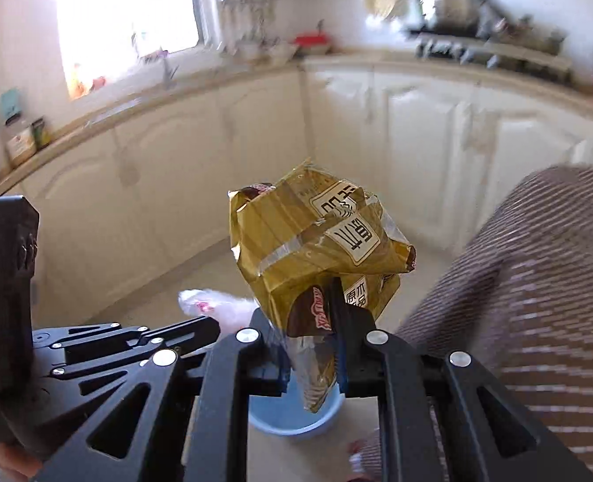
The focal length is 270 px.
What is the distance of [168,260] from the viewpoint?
43.70 inches

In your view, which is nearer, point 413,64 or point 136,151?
point 413,64

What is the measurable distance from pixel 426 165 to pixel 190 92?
912mm

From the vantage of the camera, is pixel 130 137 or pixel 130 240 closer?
pixel 130 137

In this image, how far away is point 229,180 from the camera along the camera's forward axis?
44.94 inches

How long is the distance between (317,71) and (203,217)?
812mm

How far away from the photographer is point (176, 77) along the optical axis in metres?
1.180

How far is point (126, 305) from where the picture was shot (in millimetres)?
1051

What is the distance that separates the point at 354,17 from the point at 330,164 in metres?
0.998

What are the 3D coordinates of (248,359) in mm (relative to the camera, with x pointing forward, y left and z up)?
(75, 15, -36)

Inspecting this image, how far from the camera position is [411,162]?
917mm

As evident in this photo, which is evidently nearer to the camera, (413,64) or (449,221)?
(413,64)

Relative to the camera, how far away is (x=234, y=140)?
1068mm

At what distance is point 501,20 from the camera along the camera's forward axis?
424 millimetres

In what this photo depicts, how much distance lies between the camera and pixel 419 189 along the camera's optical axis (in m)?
0.950

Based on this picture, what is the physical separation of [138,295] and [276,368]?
4.112 ft

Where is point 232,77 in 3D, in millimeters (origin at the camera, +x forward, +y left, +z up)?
(918, 266, 639)

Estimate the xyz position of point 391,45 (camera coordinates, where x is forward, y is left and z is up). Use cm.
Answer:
(117.3, -52.8, 109.5)

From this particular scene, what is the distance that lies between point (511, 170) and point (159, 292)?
1.451 meters

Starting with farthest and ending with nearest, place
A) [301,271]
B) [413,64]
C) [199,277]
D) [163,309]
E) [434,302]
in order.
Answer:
1. [199,277]
2. [163,309]
3. [413,64]
4. [434,302]
5. [301,271]

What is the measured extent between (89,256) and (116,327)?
100.2 centimetres

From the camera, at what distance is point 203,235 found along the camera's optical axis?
1177 mm

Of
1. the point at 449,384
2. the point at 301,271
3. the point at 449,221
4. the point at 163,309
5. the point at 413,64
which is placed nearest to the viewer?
the point at 449,384
